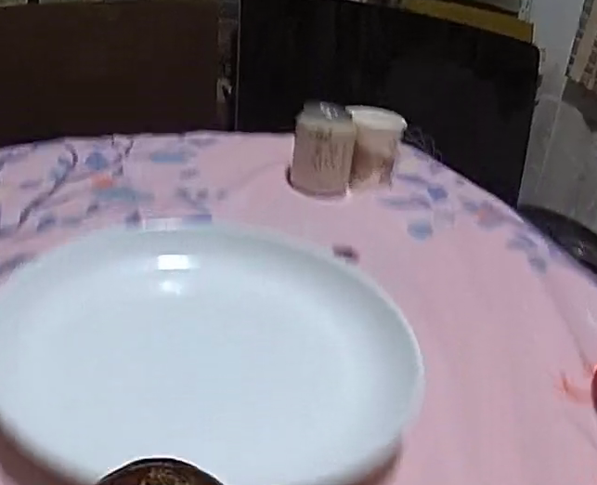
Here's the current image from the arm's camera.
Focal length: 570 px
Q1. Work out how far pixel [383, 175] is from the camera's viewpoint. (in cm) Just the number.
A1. 66.6

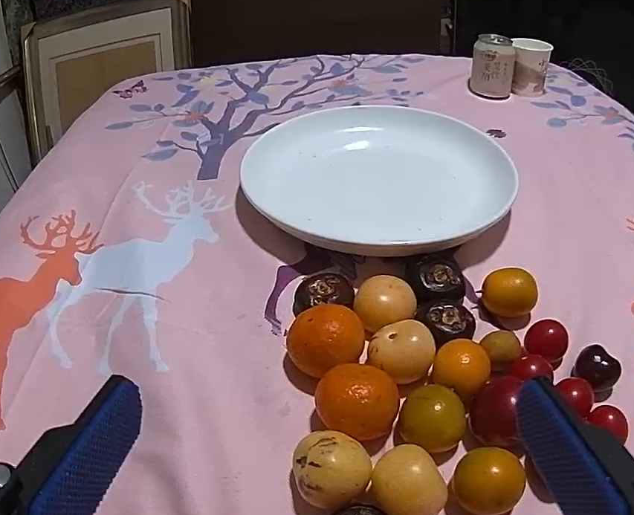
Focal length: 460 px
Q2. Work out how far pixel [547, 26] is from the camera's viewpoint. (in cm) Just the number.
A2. 124.2

